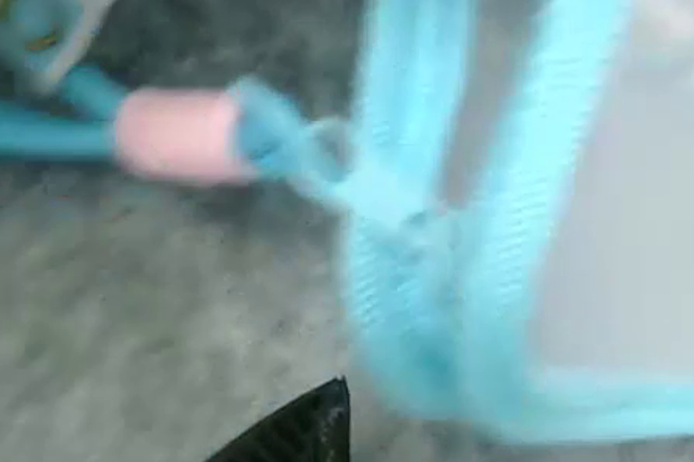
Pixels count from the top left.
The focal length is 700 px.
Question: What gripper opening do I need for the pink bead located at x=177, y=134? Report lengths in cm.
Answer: 2.6 centimeters

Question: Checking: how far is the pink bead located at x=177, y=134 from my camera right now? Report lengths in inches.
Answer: 5.7 inches

